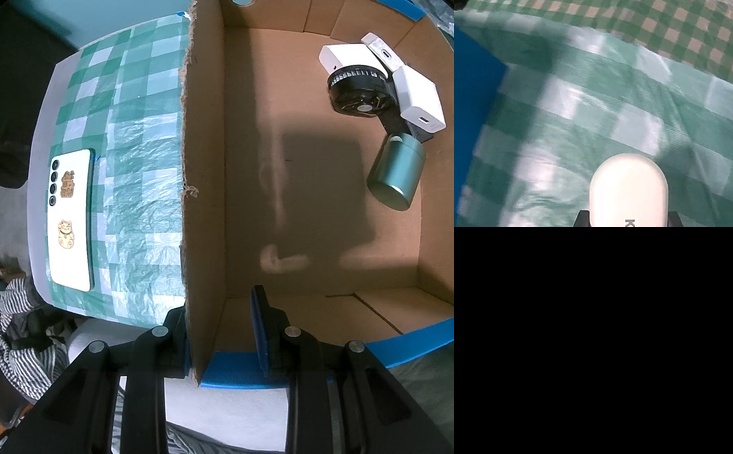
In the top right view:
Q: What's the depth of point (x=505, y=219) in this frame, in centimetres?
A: 17.9
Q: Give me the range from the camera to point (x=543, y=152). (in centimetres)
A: 18.4
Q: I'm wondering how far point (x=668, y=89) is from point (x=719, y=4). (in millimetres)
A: 517
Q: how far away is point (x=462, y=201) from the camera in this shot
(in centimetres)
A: 19.1
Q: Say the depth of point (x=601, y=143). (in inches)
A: 7.0
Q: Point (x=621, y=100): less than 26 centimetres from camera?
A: Yes.
